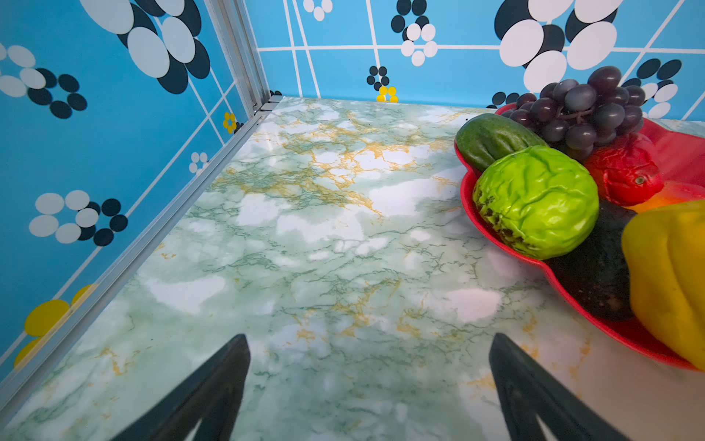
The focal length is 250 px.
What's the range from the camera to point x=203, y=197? Approx. 0.263 meters
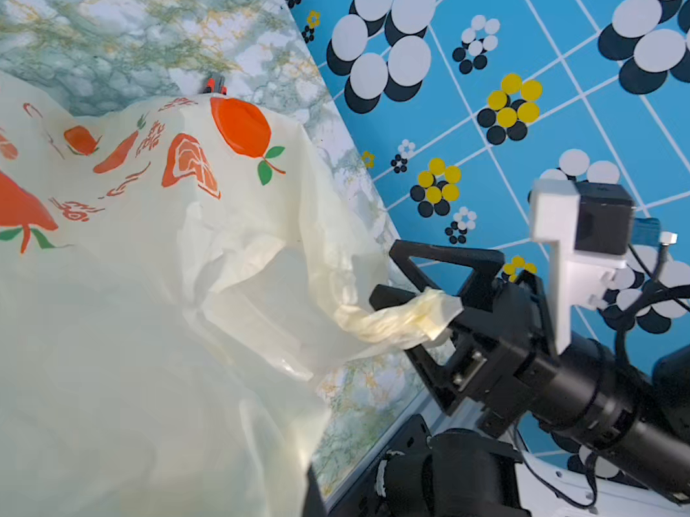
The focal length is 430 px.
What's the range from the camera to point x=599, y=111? Approx. 0.622 meters
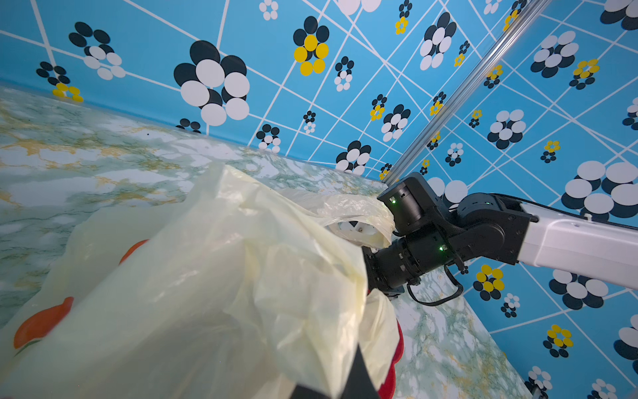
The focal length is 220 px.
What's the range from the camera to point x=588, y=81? Approx. 0.588 meters
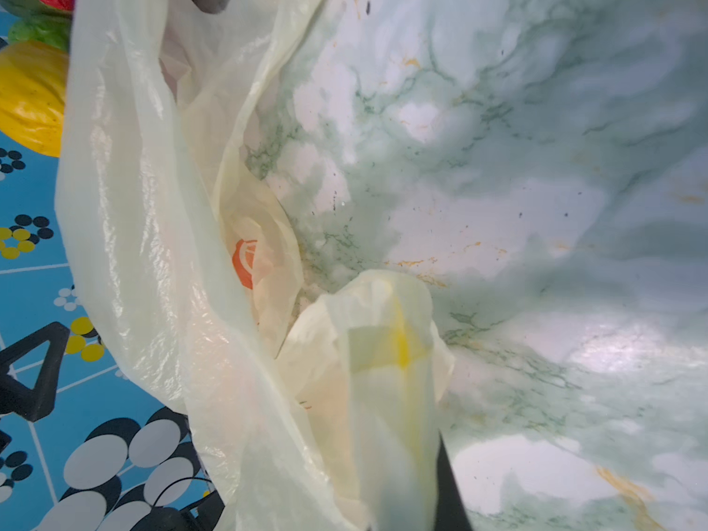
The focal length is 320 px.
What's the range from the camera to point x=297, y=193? Approx. 0.233 meters
